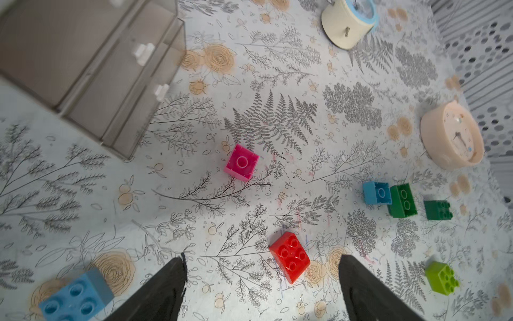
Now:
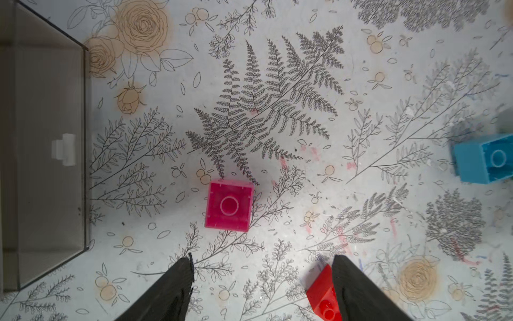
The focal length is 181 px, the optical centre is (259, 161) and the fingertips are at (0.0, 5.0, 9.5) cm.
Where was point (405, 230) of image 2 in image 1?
[334, 225]
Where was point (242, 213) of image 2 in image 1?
[248, 169]
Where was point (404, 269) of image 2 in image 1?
[332, 252]
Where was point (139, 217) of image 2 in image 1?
[174, 153]
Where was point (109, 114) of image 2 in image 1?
[182, 89]
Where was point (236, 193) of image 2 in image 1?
[248, 156]
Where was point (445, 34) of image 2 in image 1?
[362, 129]
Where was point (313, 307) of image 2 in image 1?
[277, 256]
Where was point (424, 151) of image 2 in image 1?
[349, 181]
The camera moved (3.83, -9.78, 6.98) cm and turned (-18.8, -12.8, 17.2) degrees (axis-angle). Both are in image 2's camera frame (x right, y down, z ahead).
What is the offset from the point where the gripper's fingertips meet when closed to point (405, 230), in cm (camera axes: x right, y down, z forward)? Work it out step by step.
Same point in image 1: (334, 225)
Lens distortion: small
With the camera's turn undone = (334, 225) rotated by (18.8, 12.8, -17.2) degrees = (391, 135)
Shift in y = 135 - 230 = -95 px
Pixels from centre = 135 - 161 = -26 px
Depth = (focal length * move down - pixels from centre * move ahead) / shift = (181 * (-9.78) - (-26) * 6.98) / (-95) = (-1770.18 - (-181.48)) / (-95) = -1588.7 / (-95) = 16.7 cm
Right of the camera ≈ 13.5 cm
Down from the camera ≈ 6.0 cm
From the fingertips = (right, down, depth) - fingertips = (13.5, 6.0, 16.7) - (0.0, 5.0, 9.5) = (13.5, 1.0, 7.2) cm
Would the fingertips close on that exact spot? no
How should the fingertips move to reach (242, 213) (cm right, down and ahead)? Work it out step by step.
Same point in image 1: (248, 169)
Lens distortion: small
With the camera's turn undone = (248, 169) rotated by (18.8, 12.8, -17.2) degrees = (283, 105)
Shift in y = 105 - 213 = -108 px
Pixels from centre = 105 - 161 = -56 px
Depth = (focal length * move down - pixels from centre * move ahead) / shift = (181 * (-9.78) - (-56) * 6.98) / (-108) = (-1770.18 - (-390.88)) / (-108) = -1379.3 / (-108) = 12.8 cm
Right of the camera ≈ -1.2 cm
Down from the camera ≈ 3.4 cm
From the fingertips = (right, down, depth) - fingertips = (-1.2, 3.4, 12.8) - (0.0, 5.0, 9.5) = (-1.2, -1.6, 3.3) cm
Would the fingertips close on that exact spot? no
